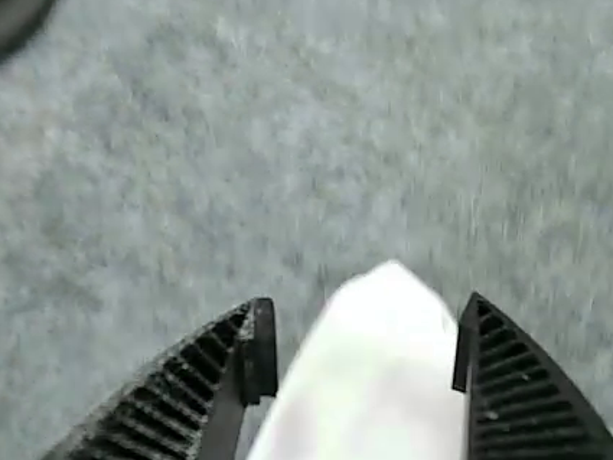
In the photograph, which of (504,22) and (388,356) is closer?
(388,356)

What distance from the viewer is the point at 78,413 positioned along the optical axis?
155 millimetres

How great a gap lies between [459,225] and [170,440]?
11.2 centimetres

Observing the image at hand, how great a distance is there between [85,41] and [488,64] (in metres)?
0.114

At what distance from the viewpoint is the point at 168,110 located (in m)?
0.174

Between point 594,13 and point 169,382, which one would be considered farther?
point 594,13

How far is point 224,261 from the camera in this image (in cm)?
16.8

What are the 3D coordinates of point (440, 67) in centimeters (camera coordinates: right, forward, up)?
(3.9, 19.0, 4.8)

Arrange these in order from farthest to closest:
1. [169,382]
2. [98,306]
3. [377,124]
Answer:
[377,124] > [98,306] > [169,382]

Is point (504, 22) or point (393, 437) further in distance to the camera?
point (504, 22)

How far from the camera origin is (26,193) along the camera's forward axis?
163mm

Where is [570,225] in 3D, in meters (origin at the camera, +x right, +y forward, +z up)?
(0.075, 0.187, 0.001)

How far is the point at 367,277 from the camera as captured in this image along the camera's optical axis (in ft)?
0.570

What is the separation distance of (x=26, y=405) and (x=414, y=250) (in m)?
0.104

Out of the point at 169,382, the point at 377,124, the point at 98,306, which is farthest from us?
the point at 377,124

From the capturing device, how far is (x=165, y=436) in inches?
3.71

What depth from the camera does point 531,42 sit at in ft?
0.646

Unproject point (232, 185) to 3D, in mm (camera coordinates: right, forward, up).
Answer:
(-20, 173, 12)

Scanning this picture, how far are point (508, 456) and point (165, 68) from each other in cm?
13.2

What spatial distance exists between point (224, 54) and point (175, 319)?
74mm

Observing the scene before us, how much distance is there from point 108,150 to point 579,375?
0.454ft

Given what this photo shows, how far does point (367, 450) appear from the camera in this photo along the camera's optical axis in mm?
164

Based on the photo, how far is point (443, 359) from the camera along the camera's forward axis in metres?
0.173
